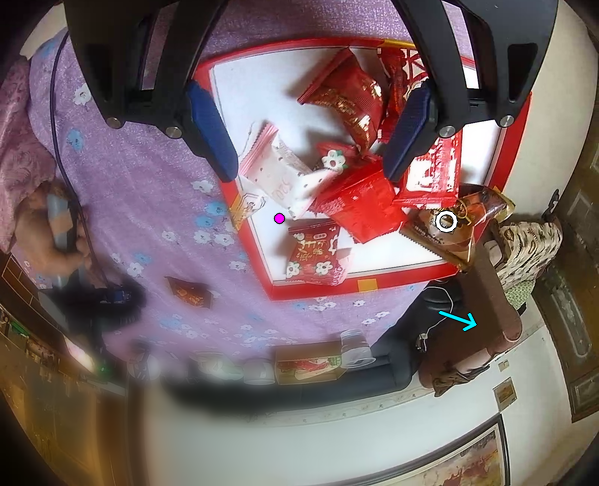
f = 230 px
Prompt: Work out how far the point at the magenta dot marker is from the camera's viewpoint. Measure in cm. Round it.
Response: ~22 centimetres

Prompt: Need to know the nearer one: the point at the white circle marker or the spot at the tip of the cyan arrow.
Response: The point at the white circle marker

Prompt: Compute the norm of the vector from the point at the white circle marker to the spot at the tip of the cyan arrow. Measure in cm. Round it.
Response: ~124 centimetres

